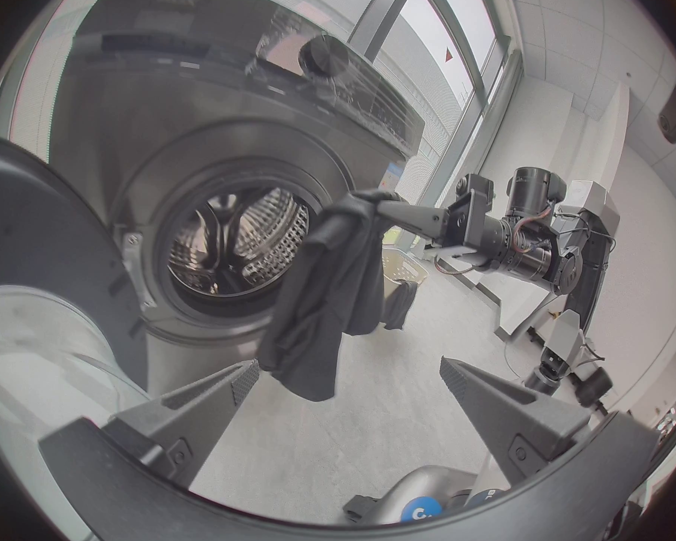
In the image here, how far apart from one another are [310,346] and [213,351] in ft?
1.007

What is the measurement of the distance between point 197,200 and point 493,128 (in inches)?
100.51

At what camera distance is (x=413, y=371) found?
0.838 meters

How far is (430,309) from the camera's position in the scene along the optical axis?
138.6cm

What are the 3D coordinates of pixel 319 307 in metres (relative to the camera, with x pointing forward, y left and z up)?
(0.209, 0.020, -0.040)

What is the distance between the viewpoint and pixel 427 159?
4.870ft

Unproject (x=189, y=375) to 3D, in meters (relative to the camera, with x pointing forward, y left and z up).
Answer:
(0.372, 0.365, -0.258)

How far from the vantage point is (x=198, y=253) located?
51.6 cm

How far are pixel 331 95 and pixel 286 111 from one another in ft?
0.216

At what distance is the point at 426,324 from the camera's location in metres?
1.201

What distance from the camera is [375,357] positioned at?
838mm

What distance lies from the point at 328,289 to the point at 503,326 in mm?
2008

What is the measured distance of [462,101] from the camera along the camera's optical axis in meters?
1.218

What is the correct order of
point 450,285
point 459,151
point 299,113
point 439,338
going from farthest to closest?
point 450,285
point 459,151
point 439,338
point 299,113

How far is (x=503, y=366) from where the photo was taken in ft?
3.577

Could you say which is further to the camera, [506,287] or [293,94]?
[506,287]

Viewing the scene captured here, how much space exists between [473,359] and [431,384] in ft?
1.730

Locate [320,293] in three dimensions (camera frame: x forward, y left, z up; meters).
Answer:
(0.203, 0.019, -0.024)

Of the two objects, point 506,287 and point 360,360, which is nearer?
point 360,360

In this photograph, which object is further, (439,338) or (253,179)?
(439,338)

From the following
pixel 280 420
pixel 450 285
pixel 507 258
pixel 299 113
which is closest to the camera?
pixel 507 258

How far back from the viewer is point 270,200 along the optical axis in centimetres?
57.7

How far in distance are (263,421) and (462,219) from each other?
680 millimetres
